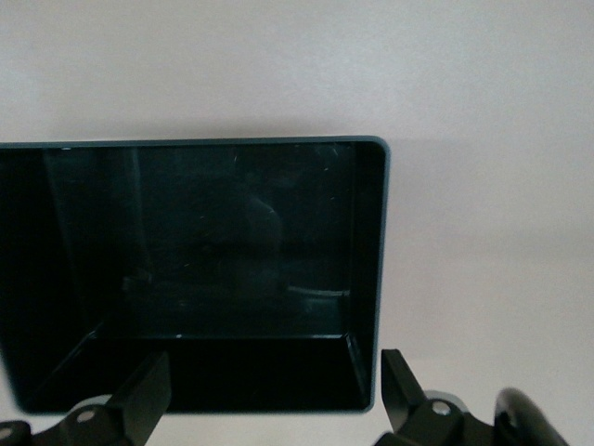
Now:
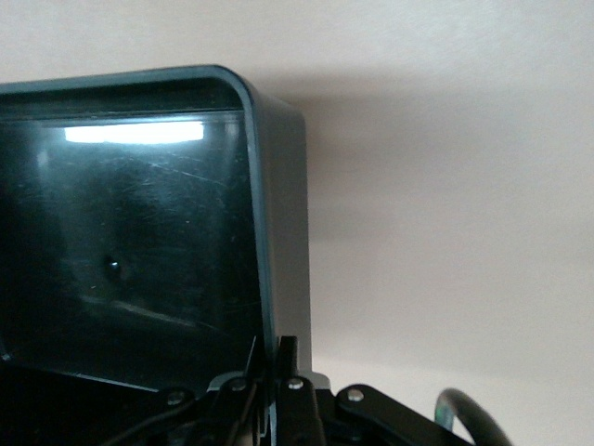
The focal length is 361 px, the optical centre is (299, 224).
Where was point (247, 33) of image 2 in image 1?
[212, 109]
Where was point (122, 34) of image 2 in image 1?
[101, 107]
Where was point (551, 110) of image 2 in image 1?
[441, 167]
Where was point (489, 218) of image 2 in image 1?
[407, 248]
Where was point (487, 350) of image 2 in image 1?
[417, 357]
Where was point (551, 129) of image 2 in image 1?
[442, 180]
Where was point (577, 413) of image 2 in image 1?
[488, 401]
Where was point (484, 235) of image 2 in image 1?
[404, 261]
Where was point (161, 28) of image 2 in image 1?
[137, 103]
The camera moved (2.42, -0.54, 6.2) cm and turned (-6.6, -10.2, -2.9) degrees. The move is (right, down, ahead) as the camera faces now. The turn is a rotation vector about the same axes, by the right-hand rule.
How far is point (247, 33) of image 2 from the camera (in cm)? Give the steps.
Match in image 1: (212, 109)
Lens distortion: small
With the camera's turn undone = (212, 109) rotated by (6.6, 10.2, 2.9) degrees = (283, 62)
Parallax in x = 283 − 247 = 36 px
Pixels from centre = 283 − 299 = -16 px
Depth = (focal length × move right − pixels from centre × move ahead) / parallax = (361 × 2.42 − (-16) × 6.2) / 36 = (873.62 − (-99.2)) / 36 = 972.82 / 36 = 27.0 cm
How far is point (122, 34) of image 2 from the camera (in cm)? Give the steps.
Match in image 1: (101, 107)
Lens distortion: small
With the camera's turn undone = (101, 107) rotated by (6.6, 10.2, 2.9) degrees = (178, 62)
Parallax in x = 178 − 122 = 56 px
Pixels from centre = 178 − 299 = -121 px
Depth = (focal length × move right − pixels from centre × move ahead) / parallax = (361 × 2.42 − (-121) × 6.2) / 56 = (873.62 − (-750.2)) / 56 = 1623.82 / 56 = 29.0 cm
